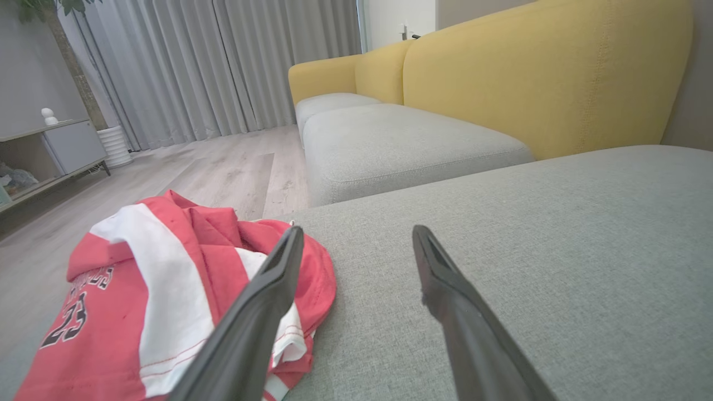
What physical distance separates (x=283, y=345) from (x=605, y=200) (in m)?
0.37

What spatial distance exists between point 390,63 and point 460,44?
0.73m

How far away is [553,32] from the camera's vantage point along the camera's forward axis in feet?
2.08

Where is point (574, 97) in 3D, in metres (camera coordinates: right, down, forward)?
(0.506, -0.269, 0.617)

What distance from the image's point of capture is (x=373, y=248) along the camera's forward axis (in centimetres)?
28.6

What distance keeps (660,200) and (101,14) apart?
4237 millimetres

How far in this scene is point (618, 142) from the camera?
24.73 inches

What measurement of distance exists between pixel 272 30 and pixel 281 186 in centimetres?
246.2

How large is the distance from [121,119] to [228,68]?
1.35 metres

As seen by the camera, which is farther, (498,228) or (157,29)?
(157,29)

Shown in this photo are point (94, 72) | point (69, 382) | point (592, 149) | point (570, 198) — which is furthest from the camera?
point (94, 72)

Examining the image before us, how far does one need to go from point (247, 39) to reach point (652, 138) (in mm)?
3528

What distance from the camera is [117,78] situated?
2836mm

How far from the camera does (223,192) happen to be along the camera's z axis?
158.1 cm

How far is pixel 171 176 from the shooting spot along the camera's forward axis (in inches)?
80.27

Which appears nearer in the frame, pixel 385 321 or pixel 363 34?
pixel 385 321

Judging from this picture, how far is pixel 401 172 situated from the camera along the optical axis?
2.044 feet

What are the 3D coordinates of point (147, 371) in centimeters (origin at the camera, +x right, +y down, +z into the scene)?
(-10.9, 8.3, 13.7)

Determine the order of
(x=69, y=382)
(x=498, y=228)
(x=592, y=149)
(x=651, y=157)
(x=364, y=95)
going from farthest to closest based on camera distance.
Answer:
1. (x=364, y=95)
2. (x=592, y=149)
3. (x=651, y=157)
4. (x=498, y=228)
5. (x=69, y=382)

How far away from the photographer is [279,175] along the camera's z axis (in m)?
1.73

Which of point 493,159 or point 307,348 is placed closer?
point 307,348

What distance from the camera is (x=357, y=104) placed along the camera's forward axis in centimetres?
166.1

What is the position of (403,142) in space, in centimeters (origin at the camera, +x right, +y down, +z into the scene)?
(12.1, -18.4, 71.3)
